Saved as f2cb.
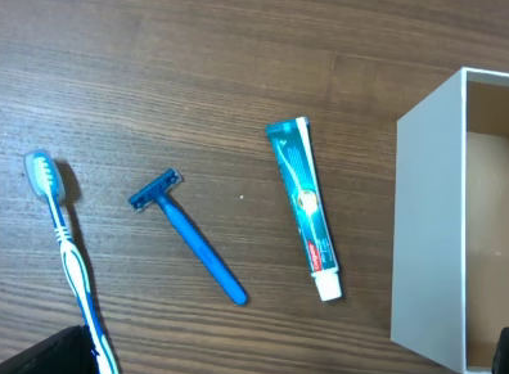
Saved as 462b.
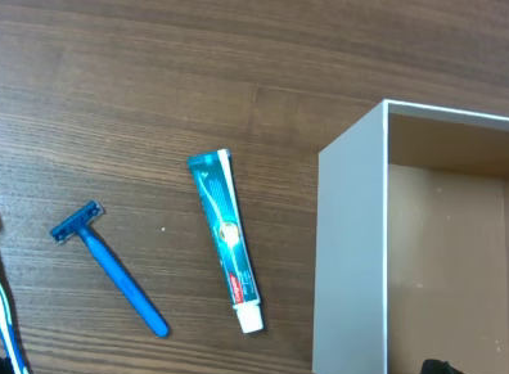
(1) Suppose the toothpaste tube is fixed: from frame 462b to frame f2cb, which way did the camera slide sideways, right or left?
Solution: left
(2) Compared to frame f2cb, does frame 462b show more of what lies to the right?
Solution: yes
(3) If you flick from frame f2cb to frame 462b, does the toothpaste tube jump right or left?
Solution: left
